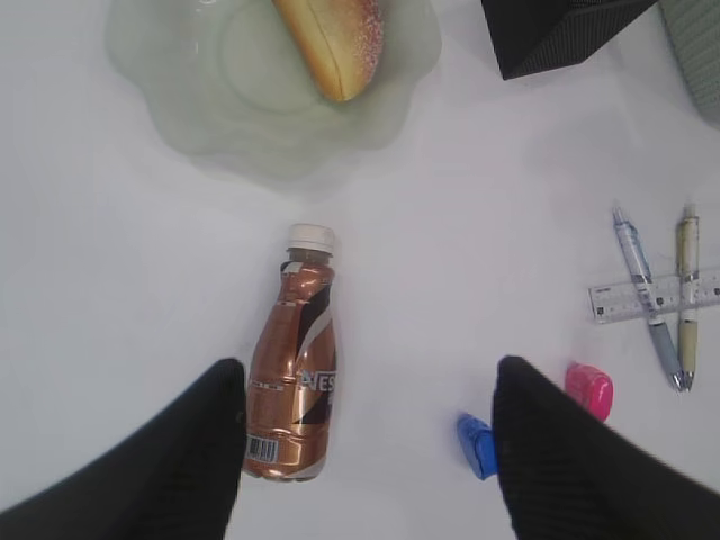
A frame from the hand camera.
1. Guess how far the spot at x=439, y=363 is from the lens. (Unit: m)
0.416 metres
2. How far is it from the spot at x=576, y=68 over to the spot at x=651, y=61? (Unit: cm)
6.7 centimetres
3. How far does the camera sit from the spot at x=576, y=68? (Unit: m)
0.454 metres
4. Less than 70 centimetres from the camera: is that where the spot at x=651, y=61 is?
yes
